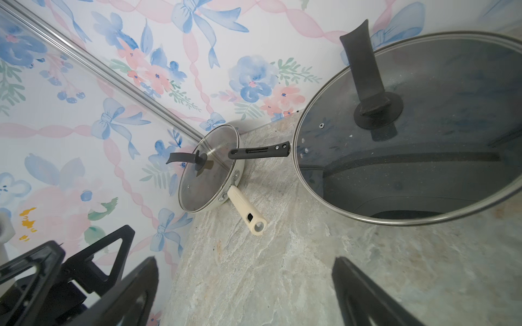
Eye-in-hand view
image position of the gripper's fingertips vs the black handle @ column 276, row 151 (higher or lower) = lower
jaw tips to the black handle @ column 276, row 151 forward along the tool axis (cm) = 33.3
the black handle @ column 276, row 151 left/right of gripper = right
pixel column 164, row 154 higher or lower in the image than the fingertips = higher
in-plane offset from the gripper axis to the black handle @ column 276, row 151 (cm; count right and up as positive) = [5.9, -7.9]
